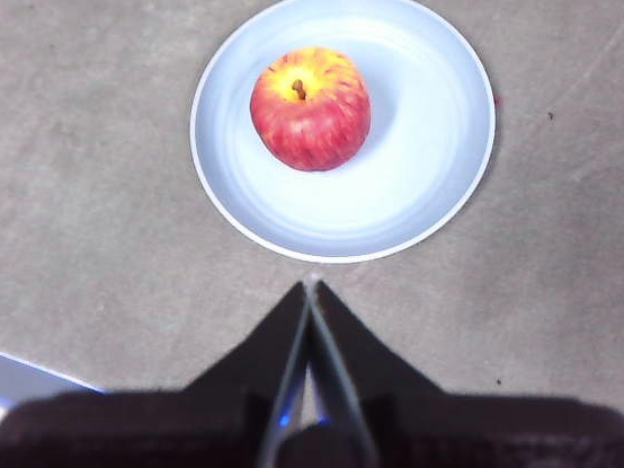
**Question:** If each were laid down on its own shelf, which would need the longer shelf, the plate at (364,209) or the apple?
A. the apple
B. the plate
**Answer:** B

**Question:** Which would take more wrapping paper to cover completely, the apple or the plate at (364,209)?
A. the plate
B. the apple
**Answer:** A

